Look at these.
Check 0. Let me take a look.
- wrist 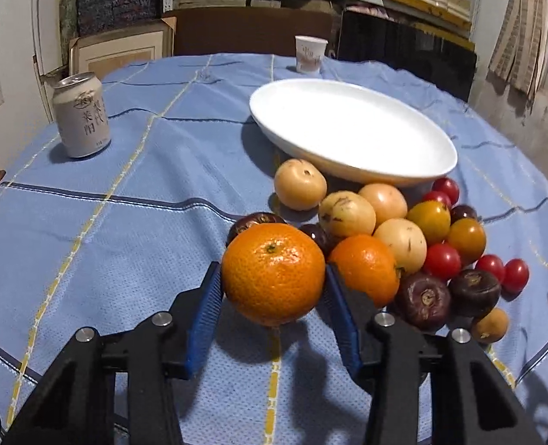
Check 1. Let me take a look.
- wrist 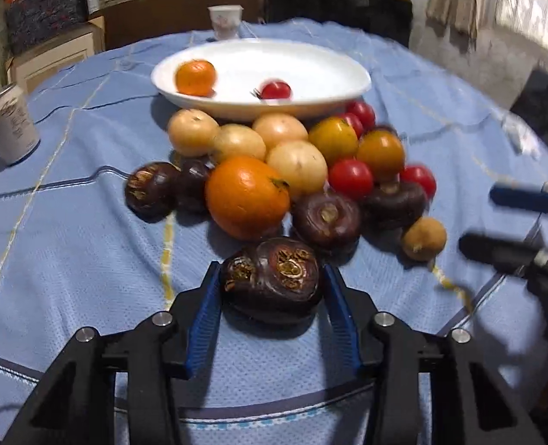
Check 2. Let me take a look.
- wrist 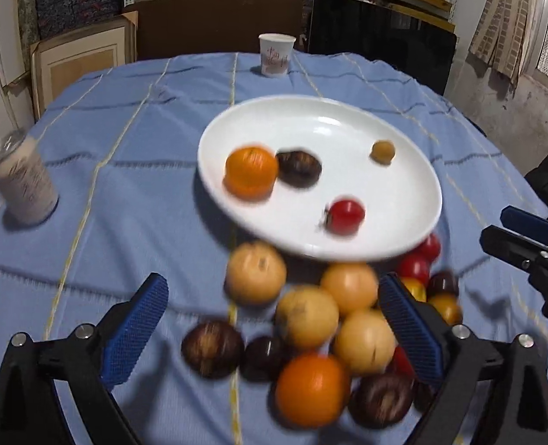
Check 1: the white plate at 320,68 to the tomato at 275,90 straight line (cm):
15.2
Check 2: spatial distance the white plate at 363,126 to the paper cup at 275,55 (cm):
24.7
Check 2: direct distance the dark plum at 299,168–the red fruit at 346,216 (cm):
6.7
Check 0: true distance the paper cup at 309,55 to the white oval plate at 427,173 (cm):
42.8
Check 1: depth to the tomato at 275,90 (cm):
22.6
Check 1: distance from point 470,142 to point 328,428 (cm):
31.9
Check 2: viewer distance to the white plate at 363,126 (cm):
32.8
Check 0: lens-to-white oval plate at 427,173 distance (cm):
20.2
